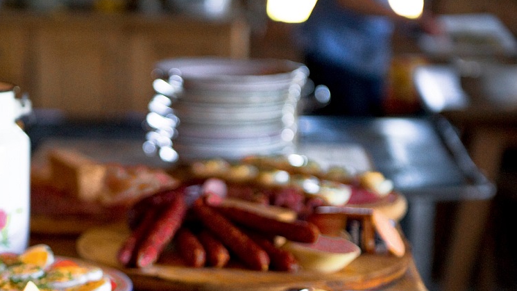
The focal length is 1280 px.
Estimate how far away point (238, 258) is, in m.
1.55
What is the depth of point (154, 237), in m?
1.52
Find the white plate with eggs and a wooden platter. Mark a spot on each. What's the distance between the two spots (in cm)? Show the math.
White plate with eggs: at (4, 281), depth ~ 137.1 cm
Wooden platter: at (234, 278), depth ~ 147.7 cm
Difference in the image plane ~ 25.5 cm
Depth difference = 147.7 - 137.1 = 10.6 cm
Distance = sqrt(difference in the image plane**2 + depth difference**2) = sqrt(25.5**2 + 10.6**2) = 27.6 cm
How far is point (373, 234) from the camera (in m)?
1.60
